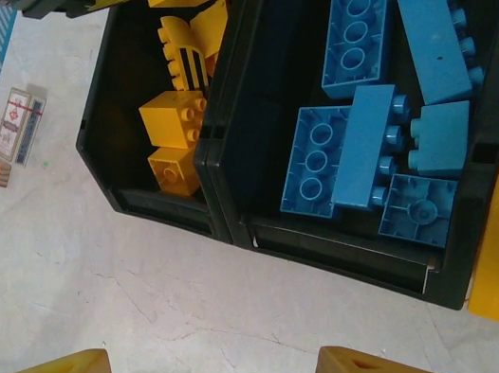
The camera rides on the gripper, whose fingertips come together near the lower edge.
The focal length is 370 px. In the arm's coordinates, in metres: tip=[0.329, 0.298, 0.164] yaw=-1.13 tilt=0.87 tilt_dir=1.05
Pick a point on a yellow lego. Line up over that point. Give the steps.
Yellow lego: at (174, 115)
Going straight down, the gripper lands at: (359, 333)
Gap right in the picture ≈ -0.100 m
Gap up in the picture ≈ 0.149 m
Picture right, in the arm's axes = (cos(yaw), sin(yaw)) = (cos(-1.13), sin(-1.13)) = (0.427, -0.904)
Picture up, in the arm's axes = (-sin(yaw), cos(yaw)) = (0.904, 0.427)
Move = gap right * picture right + gap up * picture up = -0.100 * (0.427, -0.904) + 0.149 * (0.904, 0.427) = (0.092, 0.154) m
Target = tip + move = (0.329, 0.298) + (0.092, 0.154) = (0.421, 0.452) m
Distance to move = sqrt(0.092^2 + 0.154^2) = 0.179 m
Lined up already (within 0.02 m)? 0.179 >= 0.02, so no
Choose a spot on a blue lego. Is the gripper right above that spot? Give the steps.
Blue lego: at (443, 52)
Going straight down, the gripper lands at: (359, 333)
Gap right in the picture ≈ 0.061 m
Gap up in the picture ≈ 0.131 m
Picture right, in the arm's axes = (cos(yaw), sin(yaw)) = (cos(-1.13), sin(-1.13)) = (0.427, -0.904)
Picture up, in the arm's axes = (-sin(yaw), cos(yaw)) = (0.904, 0.427)
Move = gap right * picture right + gap up * picture up = 0.061 * (0.427, -0.904) + 0.131 * (0.904, 0.427) = (0.144, 0.001) m
Target = tip + move = (0.329, 0.298) + (0.144, 0.001) = (0.473, 0.299) m
Distance to move = sqrt(0.144^2 + 0.001^2) = 0.144 m
Lined up (within 0.02 m)? 0.144 >= 0.02, so no
